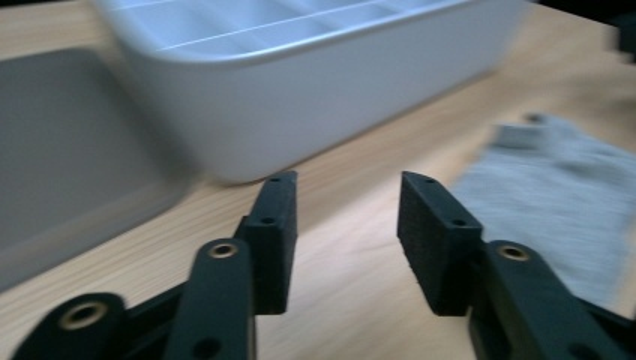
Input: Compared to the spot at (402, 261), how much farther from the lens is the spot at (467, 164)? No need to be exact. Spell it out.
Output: five centimetres
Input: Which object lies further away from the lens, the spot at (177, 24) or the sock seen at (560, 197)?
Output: the spot at (177, 24)
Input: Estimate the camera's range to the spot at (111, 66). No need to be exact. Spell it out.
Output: twenty-seven centimetres
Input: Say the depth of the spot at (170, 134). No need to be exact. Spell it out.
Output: twenty-one centimetres
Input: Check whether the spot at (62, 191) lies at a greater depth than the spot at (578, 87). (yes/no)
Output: no
